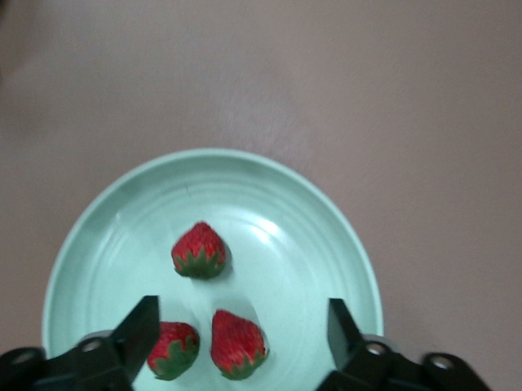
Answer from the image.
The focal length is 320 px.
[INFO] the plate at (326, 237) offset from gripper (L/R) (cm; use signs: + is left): -4.8
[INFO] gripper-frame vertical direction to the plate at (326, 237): up
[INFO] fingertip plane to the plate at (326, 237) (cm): 3.1
